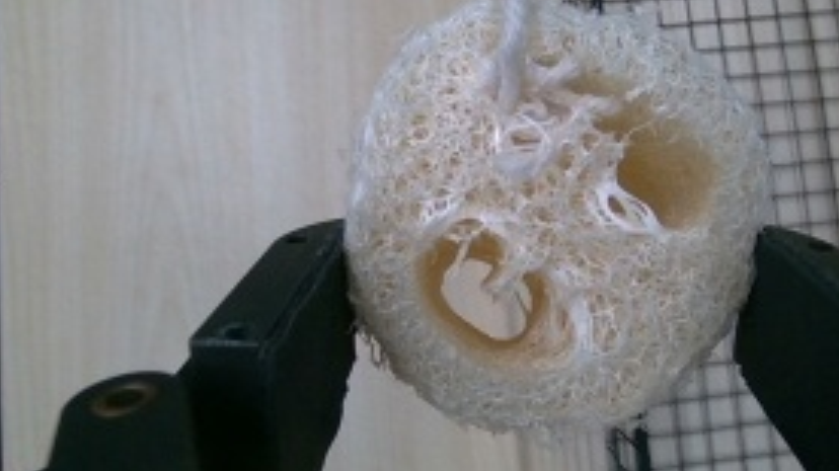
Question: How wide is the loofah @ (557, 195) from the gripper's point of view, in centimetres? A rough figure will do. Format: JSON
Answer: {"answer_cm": 6}

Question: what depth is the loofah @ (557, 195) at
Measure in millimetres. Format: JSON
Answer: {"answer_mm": 85}

